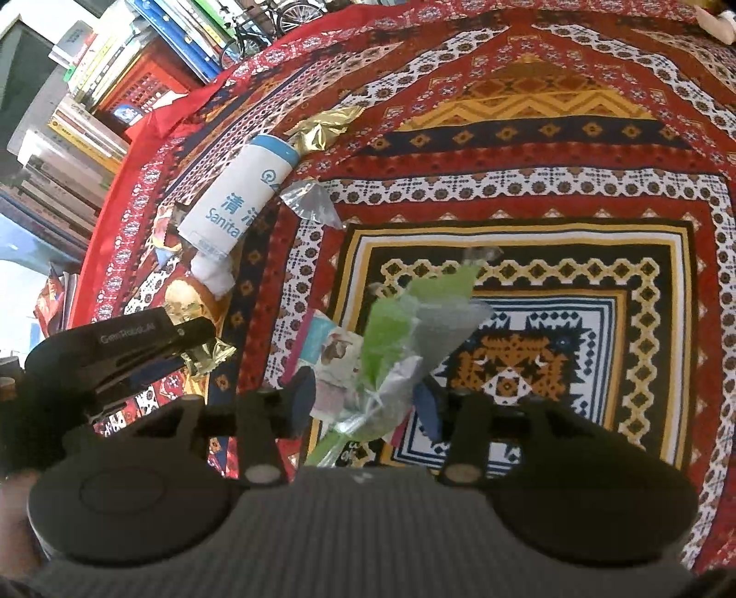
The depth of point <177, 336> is 16.8cm.
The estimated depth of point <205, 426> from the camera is 7.8cm.
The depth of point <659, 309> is 13.7cm.
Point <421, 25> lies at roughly 28.2cm from the camera.
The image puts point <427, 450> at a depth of 17.6cm.
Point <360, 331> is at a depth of 21.1cm.
